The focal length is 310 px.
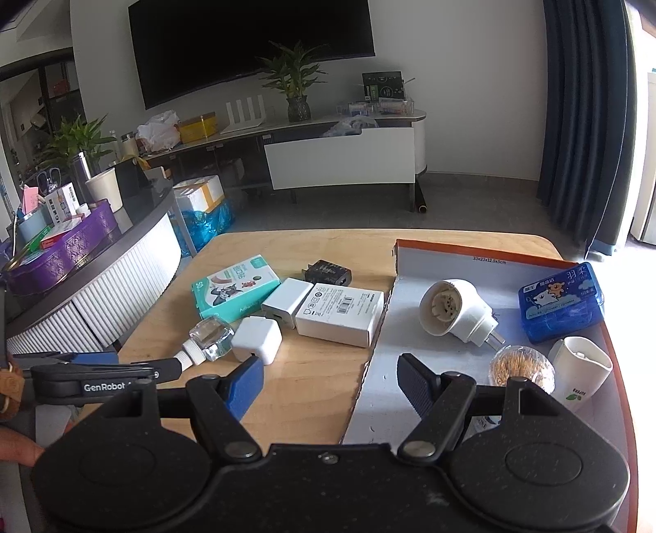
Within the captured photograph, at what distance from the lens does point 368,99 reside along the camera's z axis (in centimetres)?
127.2

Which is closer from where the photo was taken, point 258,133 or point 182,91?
point 258,133

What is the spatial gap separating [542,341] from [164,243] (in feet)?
2.586

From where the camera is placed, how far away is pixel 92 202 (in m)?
0.566

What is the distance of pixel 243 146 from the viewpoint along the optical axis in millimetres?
1490

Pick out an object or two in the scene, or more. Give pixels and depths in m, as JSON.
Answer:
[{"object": "golden scrubber ball", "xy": [519, 369], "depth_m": 0.165}, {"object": "whole tray", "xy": [414, 254], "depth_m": 0.335}, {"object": "white cup-like container", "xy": [582, 369], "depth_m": 0.162}, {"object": "blue tissue pack", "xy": [562, 301], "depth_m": 0.218}]

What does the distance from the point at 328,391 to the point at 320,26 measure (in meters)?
1.564

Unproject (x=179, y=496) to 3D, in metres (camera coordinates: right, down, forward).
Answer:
(-0.026, 0.037, 0.040)

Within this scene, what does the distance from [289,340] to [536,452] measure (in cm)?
27.0

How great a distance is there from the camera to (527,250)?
0.372 meters

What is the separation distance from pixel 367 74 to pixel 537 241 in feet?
4.067

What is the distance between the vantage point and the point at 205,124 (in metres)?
1.365

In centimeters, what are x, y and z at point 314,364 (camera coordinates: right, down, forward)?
(-1.4, 7.0, 27.6)

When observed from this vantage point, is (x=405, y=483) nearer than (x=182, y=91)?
Yes

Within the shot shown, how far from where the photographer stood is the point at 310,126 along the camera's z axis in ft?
3.773

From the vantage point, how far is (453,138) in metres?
1.364

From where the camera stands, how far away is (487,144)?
132.9cm

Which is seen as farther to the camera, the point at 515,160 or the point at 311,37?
the point at 515,160
